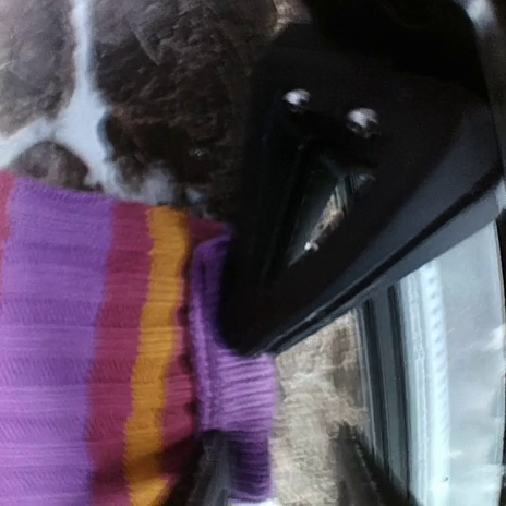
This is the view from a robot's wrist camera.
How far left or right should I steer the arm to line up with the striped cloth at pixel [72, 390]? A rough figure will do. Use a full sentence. For the fingers to line up with the striped cloth at pixel [72, 390], the hand should shift 43 millimetres left.
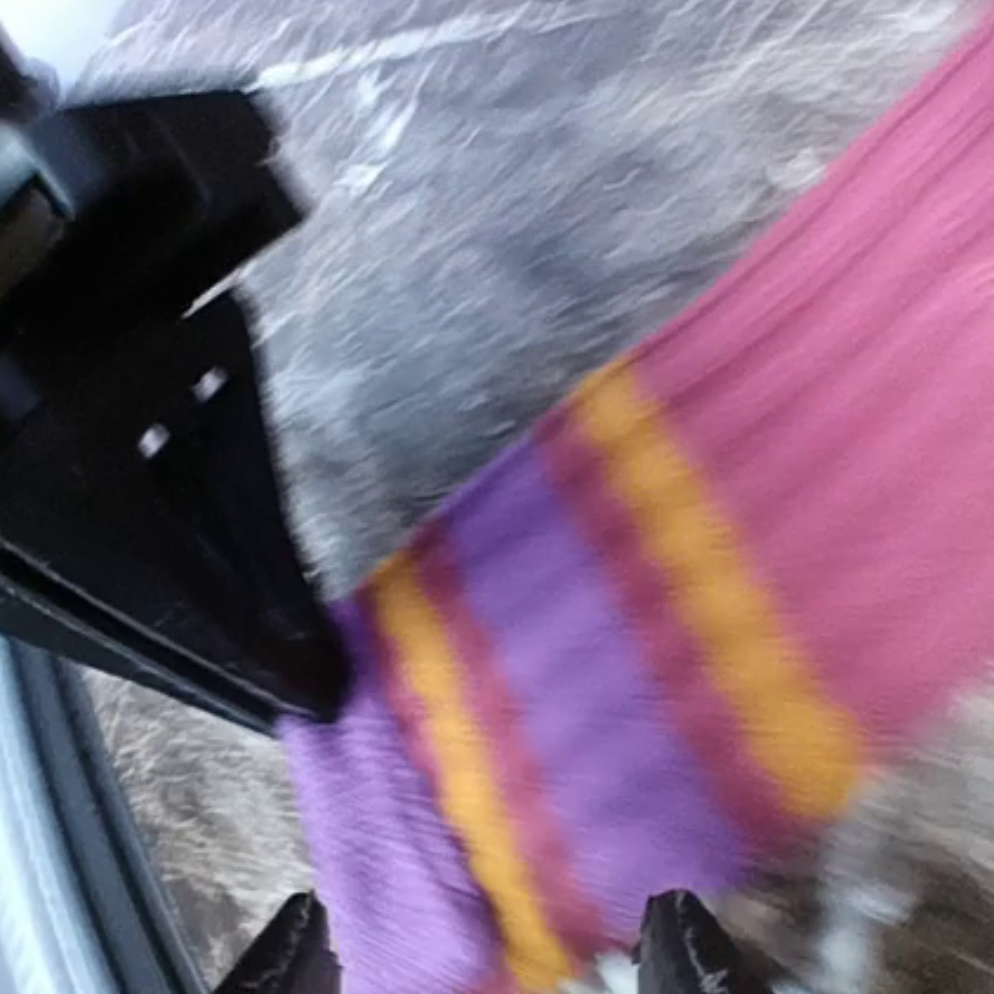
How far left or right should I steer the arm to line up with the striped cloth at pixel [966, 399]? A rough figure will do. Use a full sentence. For the fingers to line up with the striped cloth, the hand should shift 62 millimetres right.
